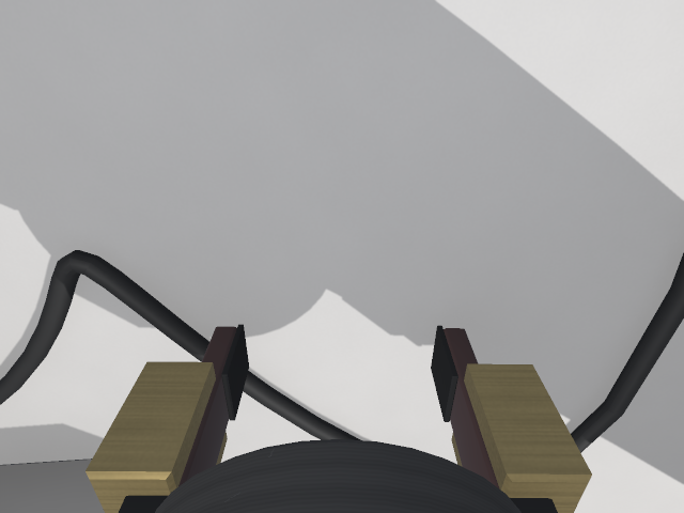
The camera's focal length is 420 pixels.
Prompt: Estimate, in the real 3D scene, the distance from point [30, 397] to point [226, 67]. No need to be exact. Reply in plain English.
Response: The estimated distance from point [226, 67] to point [30, 397] is 0.15 m.

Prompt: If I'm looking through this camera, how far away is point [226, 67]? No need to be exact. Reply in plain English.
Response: Looking through the camera, point [226, 67] is about 0.10 m away.

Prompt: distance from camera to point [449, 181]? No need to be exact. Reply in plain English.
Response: The distance from the camera to point [449, 181] is 0.12 m.

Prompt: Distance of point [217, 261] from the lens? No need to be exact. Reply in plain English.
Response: Seen from the camera, point [217, 261] lies at a depth of 0.13 m.

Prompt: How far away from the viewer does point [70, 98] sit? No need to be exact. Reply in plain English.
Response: The camera is separated from point [70, 98] by 0.11 m.

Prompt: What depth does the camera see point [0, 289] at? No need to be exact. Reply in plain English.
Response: The camera is separated from point [0, 289] by 0.14 m.

